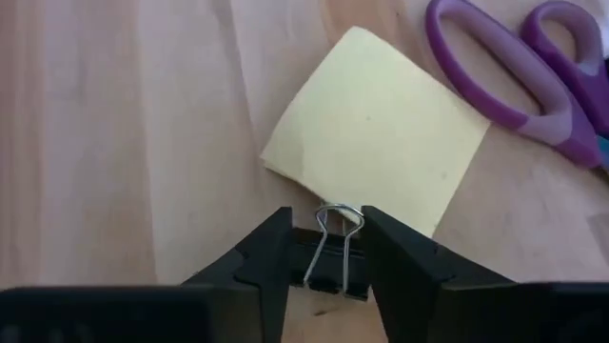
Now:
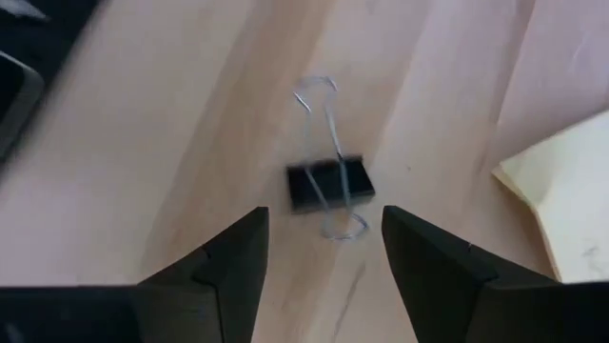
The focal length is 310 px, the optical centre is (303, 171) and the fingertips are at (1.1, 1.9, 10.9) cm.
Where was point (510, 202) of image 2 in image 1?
[290, 185]
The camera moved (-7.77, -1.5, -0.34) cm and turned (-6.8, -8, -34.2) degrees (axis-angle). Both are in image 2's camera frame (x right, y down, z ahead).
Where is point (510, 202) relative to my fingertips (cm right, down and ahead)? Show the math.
Match in image 1: (290, 185)
Lens distortion: small
With the camera's turn undone = (290, 185) rotated by (6.8, 8, 34.2) degrees = (336, 153)
Shift in x = 336 - 510 = -174 px
Pixels from centre = 336 - 303 = 33 px
Depth = (focal length * move right - pixels from centre * move ahead) / shift = (310 * (-7.77) - 33 * (-0.34)) / (-174) = (-2408.7 - (-11.22)) / (-174) = -2397.48 / (-174) = 13.8 cm
Right of the camera = (x - centre x) * depth / focal length = (510 - 303) * 13.8 / 310 = 9.2 cm
Down from the camera = (y - centre y) * depth / focal length = (202 - 171) * 13.8 / 310 = 1.4 cm
From the fingertips = (right, down, depth) - fingertips = (9.2, 1.4, 13.8) - (1.1, 1.9, 10.9) = (8.1, -0.5, 2.9) cm
Would closing now pinch that exact spot? no
